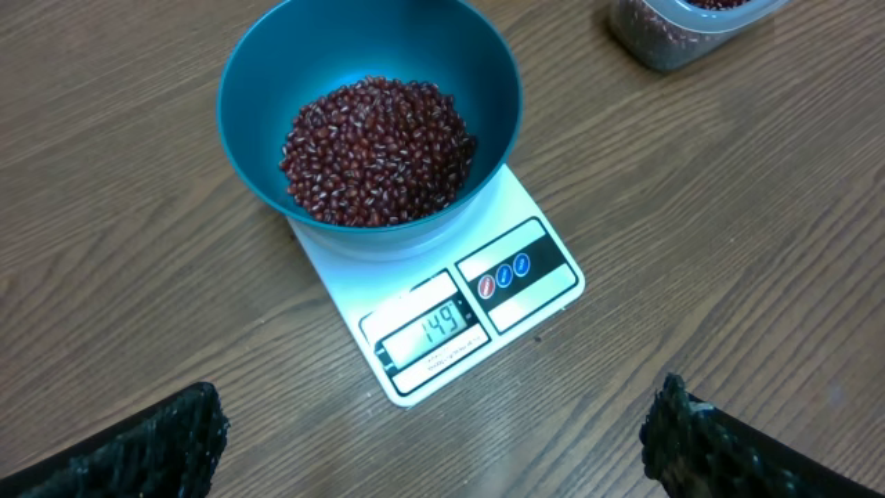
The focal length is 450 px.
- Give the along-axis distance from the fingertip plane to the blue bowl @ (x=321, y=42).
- 25.2 cm.
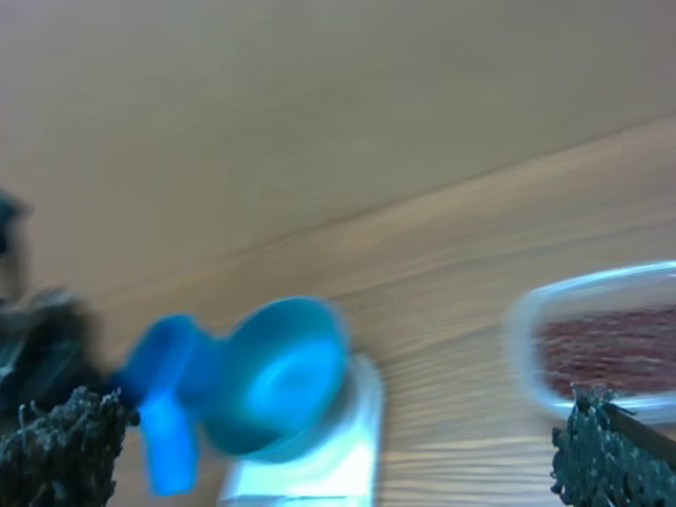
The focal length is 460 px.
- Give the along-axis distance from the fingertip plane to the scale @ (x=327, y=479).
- 22.2 cm.
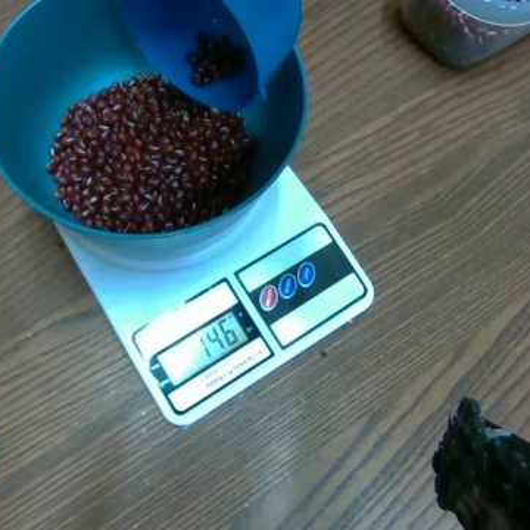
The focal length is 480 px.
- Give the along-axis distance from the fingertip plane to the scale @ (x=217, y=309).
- 18.1 cm.
